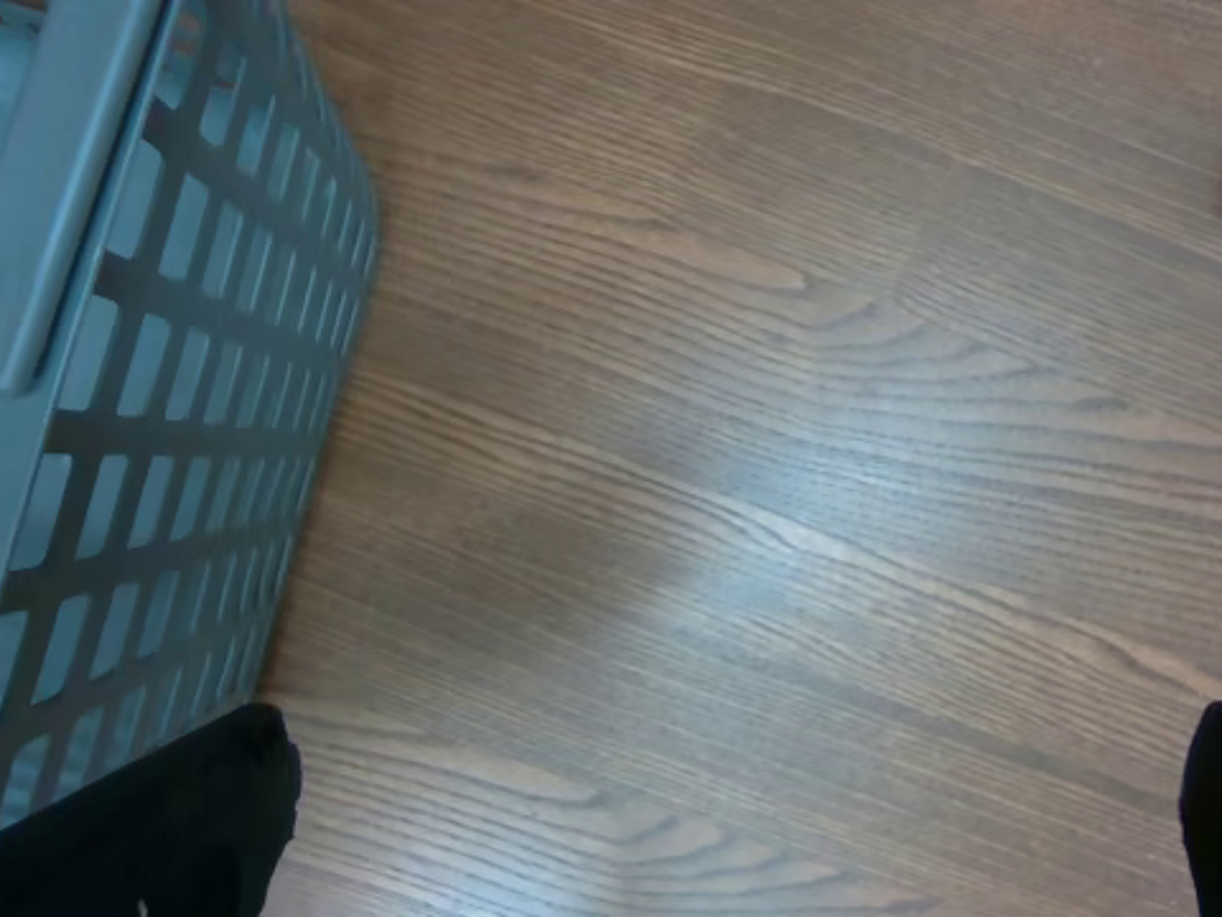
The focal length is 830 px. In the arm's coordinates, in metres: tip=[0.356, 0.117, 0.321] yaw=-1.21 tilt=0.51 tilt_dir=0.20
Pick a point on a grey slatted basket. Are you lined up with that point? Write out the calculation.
Grey slatted basket: pixel (59, 673)
Going straight down, the gripper lands at: (638, 555)
Offset right in the picture: about -0.146 m
Offset up in the picture: about -0.016 m
Picture right, in the arm's axes = (cos(yaw), sin(yaw)) = (cos(-1.21), sin(-1.21)) = (0.353, -0.936)
Picture up, in the arm's axes = (-sin(yaw), cos(yaw)) = (0.936, 0.353)
Move = offset right * picture right + offset up * picture up = -0.146 * (0.353, -0.936) + (-0.016) * (0.936, 0.353) = (-0.067, 0.131) m
Target = tip + move = (0.356, 0.117) + (-0.067, 0.131) = (0.289, 0.248) m
Length of the move = sqrt((-0.067)^2 + 0.131^2) = 0.147 m
Lined up (within 0.02 m)? 0.147 >= 0.02, so no
